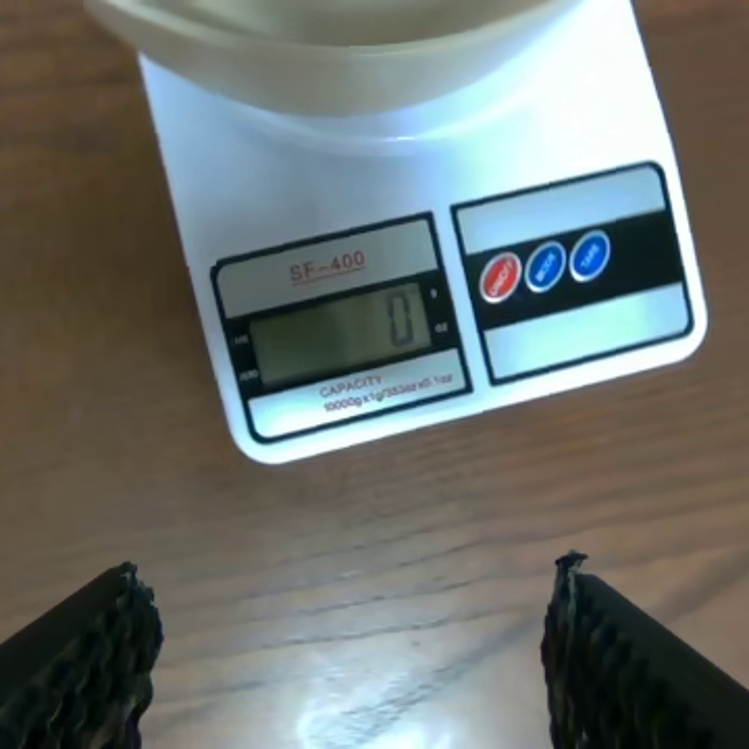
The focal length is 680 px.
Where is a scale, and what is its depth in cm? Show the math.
Position in the image: (440, 250)
Edge pixels: (189, 266), (672, 156)
Size in pixels = √((672 - 189)² + (266 - 156)²) = 495 px
True size ≈ 14.9 cm
Distance = focal length × true size / size in pixels = 680 × 14.9 / 495 = 20.5 cm
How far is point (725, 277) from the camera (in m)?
0.225
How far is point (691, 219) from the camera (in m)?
0.226
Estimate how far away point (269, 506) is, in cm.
21.2
